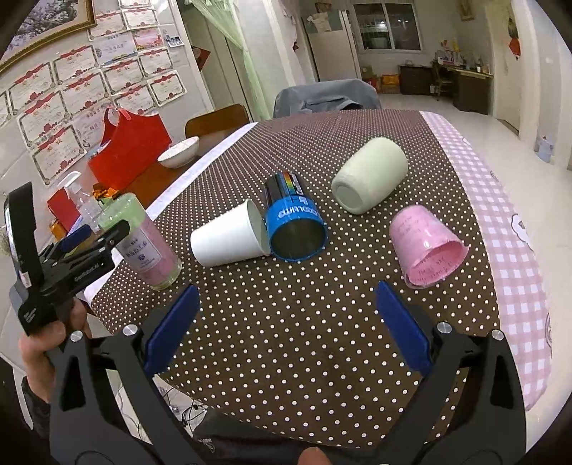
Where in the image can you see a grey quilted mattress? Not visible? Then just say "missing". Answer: missing
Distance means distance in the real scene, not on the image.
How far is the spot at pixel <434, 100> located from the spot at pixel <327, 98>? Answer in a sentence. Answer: Going straight from the spot at pixel <434, 100> to the spot at pixel <327, 98> covers 369.5 centimetres.
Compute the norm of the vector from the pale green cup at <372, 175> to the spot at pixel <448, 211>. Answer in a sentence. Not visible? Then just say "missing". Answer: Between the pale green cup at <372, 175> and the spot at pixel <448, 211>, the distance is 12.9 centimetres.
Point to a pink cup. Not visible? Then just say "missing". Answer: <425, 243>
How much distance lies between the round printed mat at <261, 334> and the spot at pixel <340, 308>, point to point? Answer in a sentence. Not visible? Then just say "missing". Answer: missing
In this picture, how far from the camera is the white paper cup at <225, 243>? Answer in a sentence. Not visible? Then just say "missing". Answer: Along the camera's viewing axis, the white paper cup at <225, 243> is 24.8 centimetres out.
